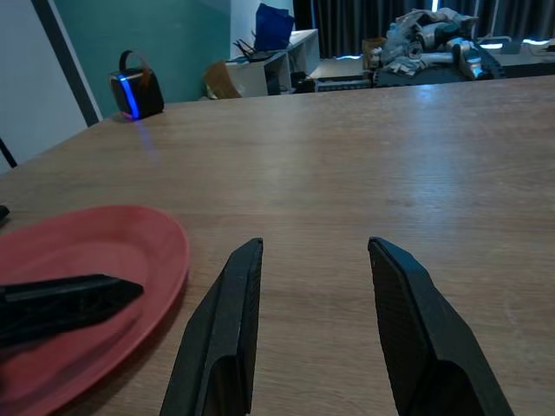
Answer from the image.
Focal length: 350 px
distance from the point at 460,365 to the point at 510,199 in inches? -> 10.4 inches.
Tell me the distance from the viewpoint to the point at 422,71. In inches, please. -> 62.0 inches.
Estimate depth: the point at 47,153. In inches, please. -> 22.7 inches.
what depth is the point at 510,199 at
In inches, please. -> 10.9 inches.
